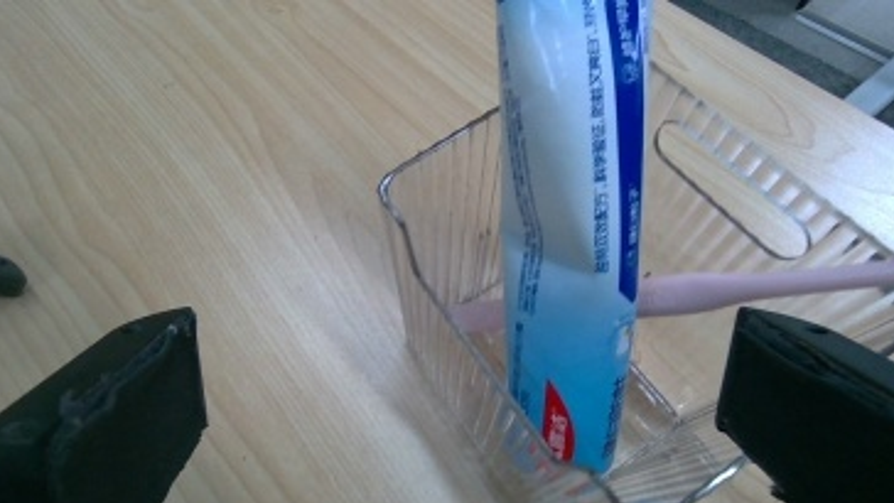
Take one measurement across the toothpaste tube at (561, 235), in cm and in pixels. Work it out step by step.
Real size: about 4.0 cm
Edge pixels: (502, 235), (637, 235)
Apparent size = 637 - 502 = 135 px
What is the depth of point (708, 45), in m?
0.331
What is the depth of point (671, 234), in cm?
19.2
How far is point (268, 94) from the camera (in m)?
0.317
